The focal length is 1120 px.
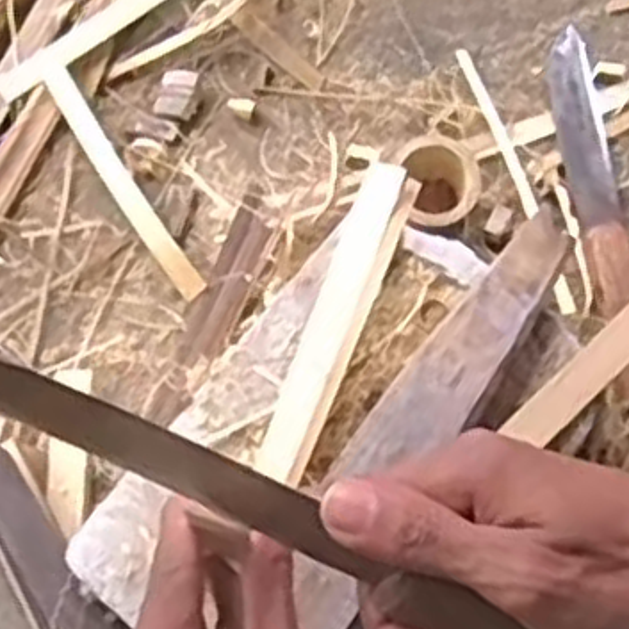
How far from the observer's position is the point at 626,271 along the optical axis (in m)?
0.745

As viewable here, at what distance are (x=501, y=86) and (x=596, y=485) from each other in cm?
53.9

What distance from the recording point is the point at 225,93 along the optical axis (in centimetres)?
84.7

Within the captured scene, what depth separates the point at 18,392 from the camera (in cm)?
35.6

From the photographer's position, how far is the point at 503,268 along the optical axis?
66.1 cm

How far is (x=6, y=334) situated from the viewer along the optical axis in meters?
0.784

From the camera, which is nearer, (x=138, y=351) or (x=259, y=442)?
(x=259, y=442)

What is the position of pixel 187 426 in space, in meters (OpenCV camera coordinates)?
(-0.073, 0.064, 0.663)

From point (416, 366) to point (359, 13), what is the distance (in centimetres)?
35.2

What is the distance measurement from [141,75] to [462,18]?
0.254 m

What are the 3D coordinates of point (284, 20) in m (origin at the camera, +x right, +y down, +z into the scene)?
(-0.024, -0.229, 0.855)

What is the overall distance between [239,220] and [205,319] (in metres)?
0.072

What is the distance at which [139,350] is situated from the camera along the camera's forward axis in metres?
0.775

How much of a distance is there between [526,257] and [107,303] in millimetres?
298

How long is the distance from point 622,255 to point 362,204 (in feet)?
0.614

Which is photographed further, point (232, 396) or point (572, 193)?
point (572, 193)

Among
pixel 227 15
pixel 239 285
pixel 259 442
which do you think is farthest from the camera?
pixel 227 15

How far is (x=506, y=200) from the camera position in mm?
792

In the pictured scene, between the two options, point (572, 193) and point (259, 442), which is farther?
point (572, 193)

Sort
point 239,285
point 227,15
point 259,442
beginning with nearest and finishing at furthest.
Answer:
point 259,442 → point 239,285 → point 227,15

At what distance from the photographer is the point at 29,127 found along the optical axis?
0.829m

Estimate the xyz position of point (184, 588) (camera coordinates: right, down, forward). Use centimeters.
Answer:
(-4.3, 9.1, 39.1)

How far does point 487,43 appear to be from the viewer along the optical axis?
0.850 meters
